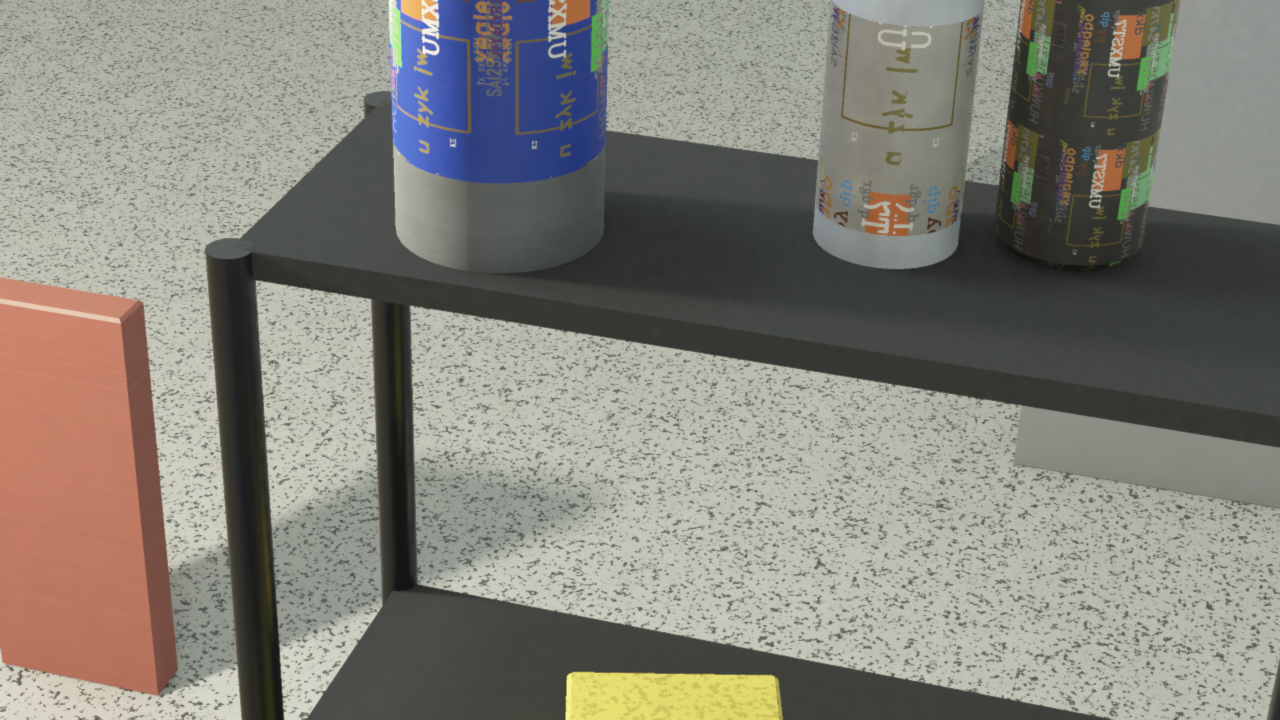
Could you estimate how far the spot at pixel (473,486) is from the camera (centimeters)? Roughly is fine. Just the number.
320
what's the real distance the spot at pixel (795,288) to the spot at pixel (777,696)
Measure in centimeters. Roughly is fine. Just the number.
24
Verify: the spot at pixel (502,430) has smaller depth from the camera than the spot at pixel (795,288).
no
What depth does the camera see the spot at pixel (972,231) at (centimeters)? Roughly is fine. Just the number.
93
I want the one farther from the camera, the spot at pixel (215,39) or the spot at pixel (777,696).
spot at pixel (215,39)
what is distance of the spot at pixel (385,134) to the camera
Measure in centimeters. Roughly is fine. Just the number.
100
